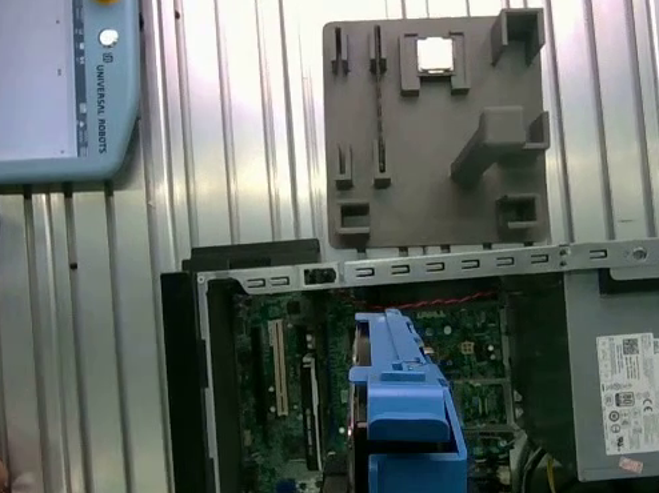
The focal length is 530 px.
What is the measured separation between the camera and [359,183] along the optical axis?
50.4cm

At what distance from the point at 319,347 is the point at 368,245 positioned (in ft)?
0.383

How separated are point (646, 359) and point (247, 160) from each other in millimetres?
379

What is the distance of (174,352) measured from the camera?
333mm

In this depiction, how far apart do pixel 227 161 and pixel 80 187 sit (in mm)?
146

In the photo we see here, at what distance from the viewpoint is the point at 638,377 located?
0.328 metres

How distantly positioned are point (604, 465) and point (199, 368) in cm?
26.9

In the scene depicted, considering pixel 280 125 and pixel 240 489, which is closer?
pixel 240 489

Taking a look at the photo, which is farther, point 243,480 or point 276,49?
point 276,49

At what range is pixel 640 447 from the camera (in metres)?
0.324

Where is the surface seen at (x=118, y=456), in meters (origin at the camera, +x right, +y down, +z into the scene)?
(-0.203, 0.202, 0.508)

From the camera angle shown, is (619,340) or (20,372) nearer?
(619,340)

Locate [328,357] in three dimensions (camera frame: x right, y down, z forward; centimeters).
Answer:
(0.0, 10.2, 48.1)

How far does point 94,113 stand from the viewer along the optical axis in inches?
19.58

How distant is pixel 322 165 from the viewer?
0.517 metres

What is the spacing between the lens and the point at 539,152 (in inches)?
18.47

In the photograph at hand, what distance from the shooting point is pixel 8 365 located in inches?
20.57
